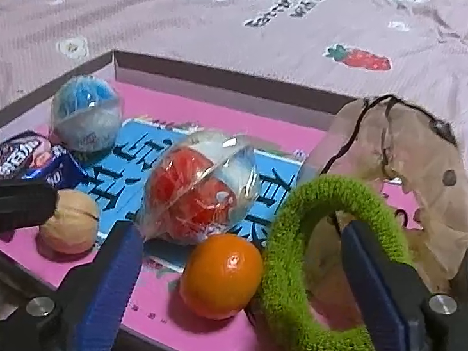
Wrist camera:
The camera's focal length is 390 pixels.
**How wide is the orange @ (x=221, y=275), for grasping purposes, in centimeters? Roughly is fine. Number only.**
3

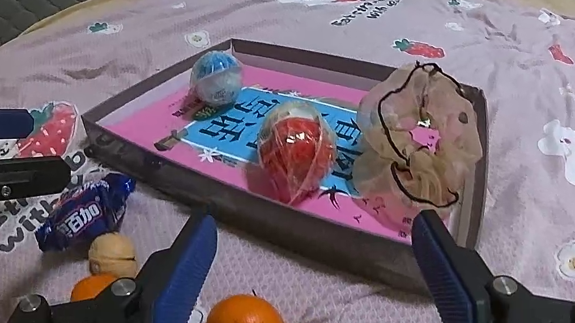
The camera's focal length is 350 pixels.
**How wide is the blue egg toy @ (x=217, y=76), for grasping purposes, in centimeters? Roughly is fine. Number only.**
5

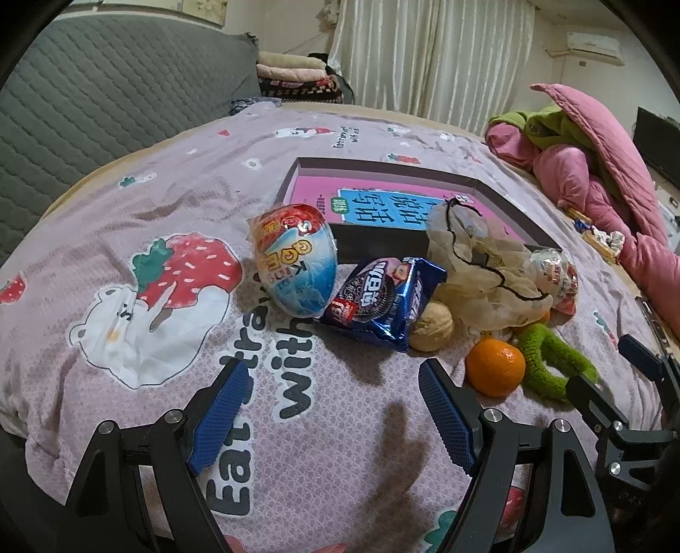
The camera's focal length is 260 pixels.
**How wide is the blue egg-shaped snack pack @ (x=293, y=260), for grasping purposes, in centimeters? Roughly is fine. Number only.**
5

